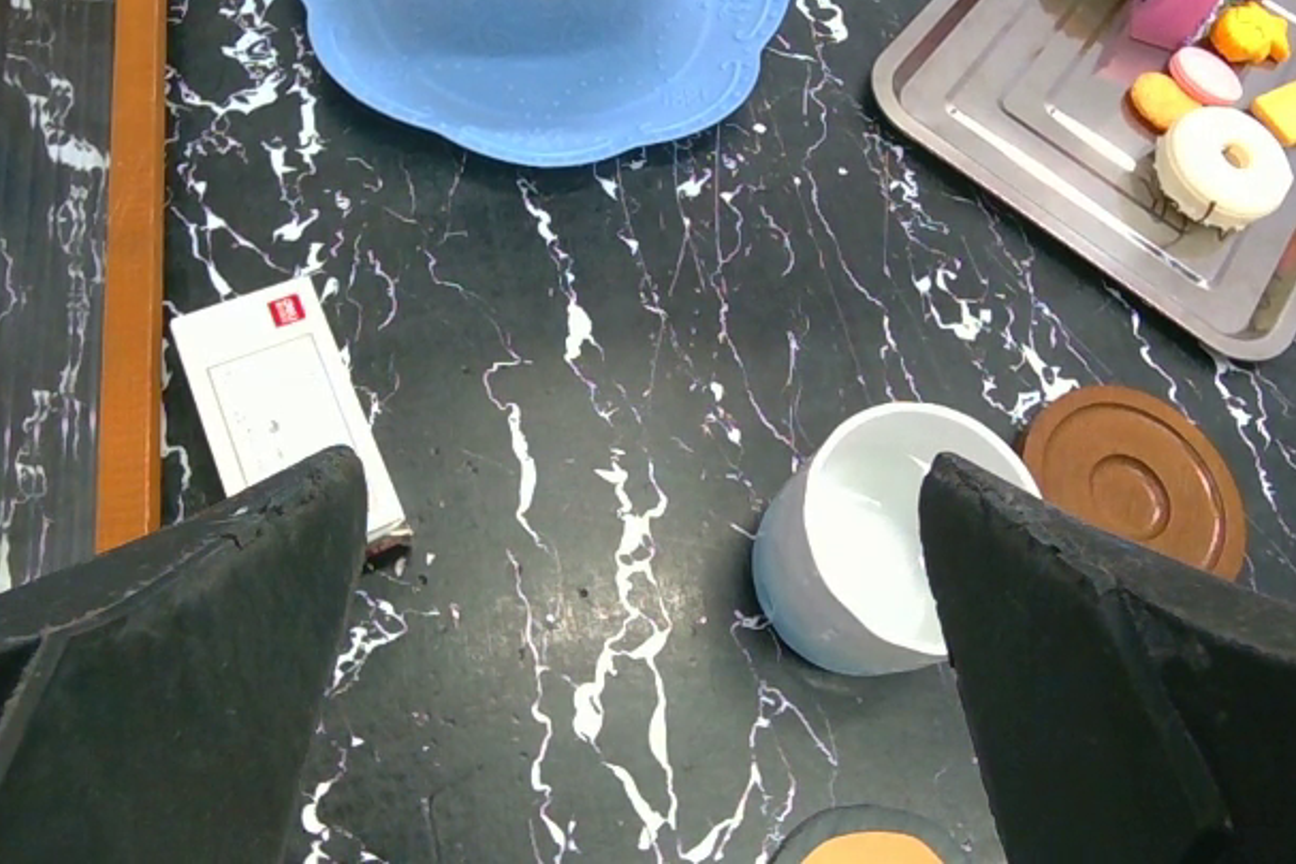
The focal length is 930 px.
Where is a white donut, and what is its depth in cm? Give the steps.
Location: (1222, 165)
Edge pixels: (1174, 123), (1266, 215)
Size in pixels = sqrt((1266 - 1174)**2 + (215 - 123)**2) = 130 px
Physical size ~ 6.7 cm
Depth = focal length * physical size / size in pixels = 930 * 6.7 / 130 = 47.9 cm
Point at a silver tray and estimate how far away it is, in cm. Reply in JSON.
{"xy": [1028, 75], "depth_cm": 53.1}
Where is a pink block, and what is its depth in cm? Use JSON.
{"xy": [1177, 3], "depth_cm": 53.5}
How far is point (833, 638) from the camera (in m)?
0.322
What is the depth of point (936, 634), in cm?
30.8
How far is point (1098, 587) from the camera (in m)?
0.092
